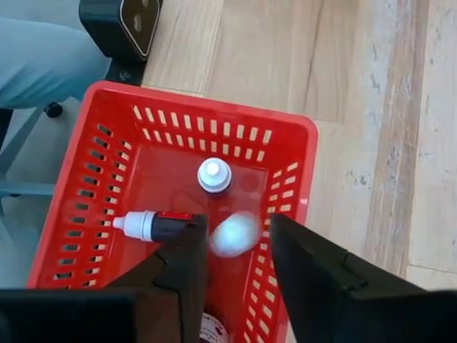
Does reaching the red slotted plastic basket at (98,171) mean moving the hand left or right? left
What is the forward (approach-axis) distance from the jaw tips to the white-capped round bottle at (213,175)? approx. 5.1 cm
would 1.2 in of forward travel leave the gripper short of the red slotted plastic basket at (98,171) yes
